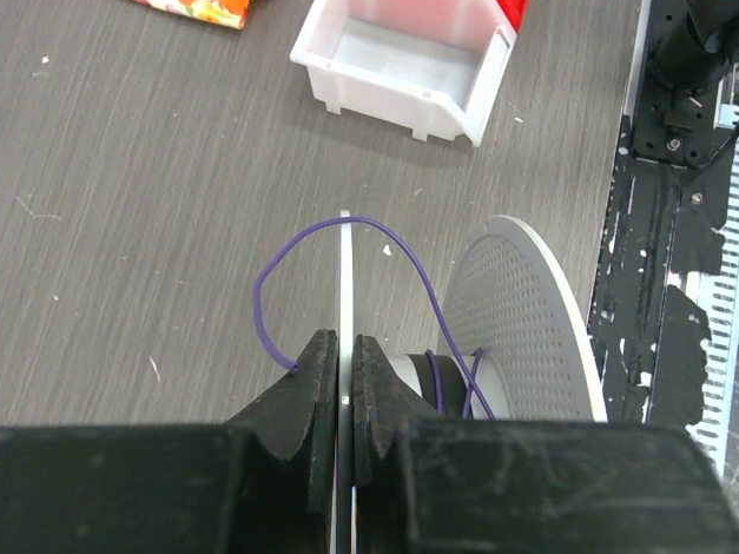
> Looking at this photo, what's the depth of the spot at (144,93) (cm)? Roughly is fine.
Its depth is about 52cm.
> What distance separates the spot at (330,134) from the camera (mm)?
The depth is 507mm.
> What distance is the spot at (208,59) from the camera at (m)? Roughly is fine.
Around 0.53m.
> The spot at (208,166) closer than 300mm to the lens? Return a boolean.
false
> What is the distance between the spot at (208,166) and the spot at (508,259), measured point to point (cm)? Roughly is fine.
I'd say 38cm.
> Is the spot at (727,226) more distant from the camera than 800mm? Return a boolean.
false
